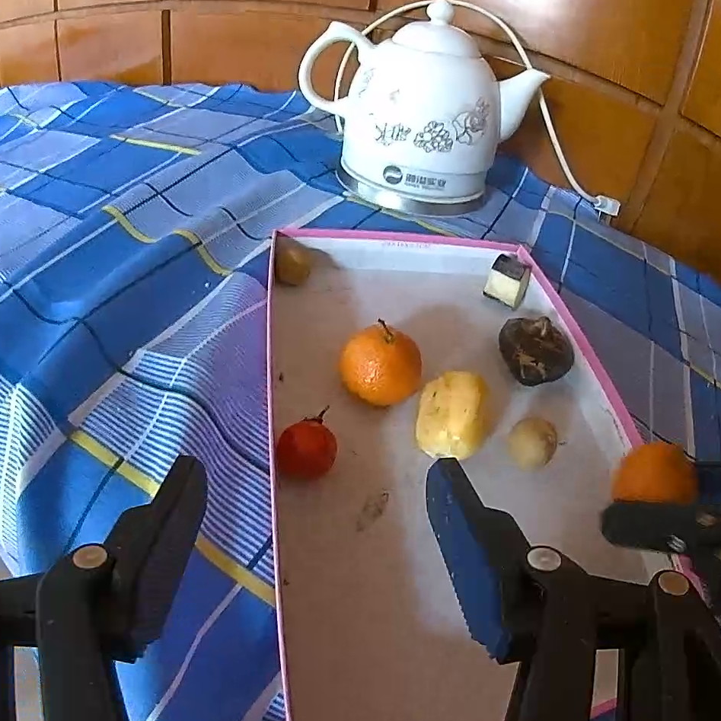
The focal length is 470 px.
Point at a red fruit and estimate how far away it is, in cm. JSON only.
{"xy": [305, 449], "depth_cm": 19.5}
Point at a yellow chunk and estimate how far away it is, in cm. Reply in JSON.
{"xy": [452, 415], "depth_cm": 21.0}
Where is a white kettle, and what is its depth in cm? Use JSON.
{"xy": [425, 116], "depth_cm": 35.2}
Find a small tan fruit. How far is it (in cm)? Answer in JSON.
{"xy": [532, 441], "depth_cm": 20.4}
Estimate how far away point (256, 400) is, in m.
0.235
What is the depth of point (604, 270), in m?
0.378
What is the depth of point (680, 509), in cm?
11.7
